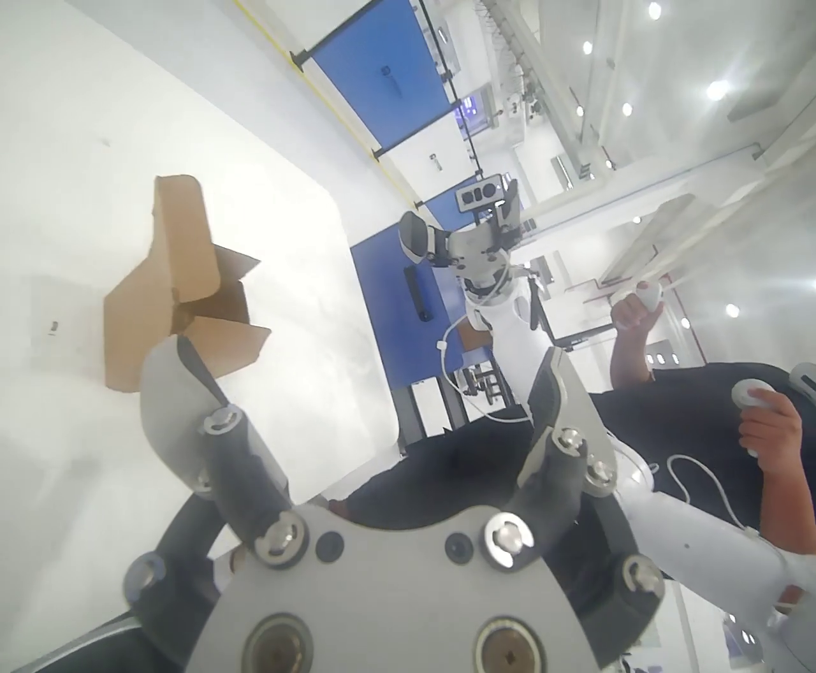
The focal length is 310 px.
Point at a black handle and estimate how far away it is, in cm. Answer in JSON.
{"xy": [412, 276], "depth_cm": 73.9}
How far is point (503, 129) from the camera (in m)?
5.640
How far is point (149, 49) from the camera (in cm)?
120.9
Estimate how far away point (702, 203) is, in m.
4.642
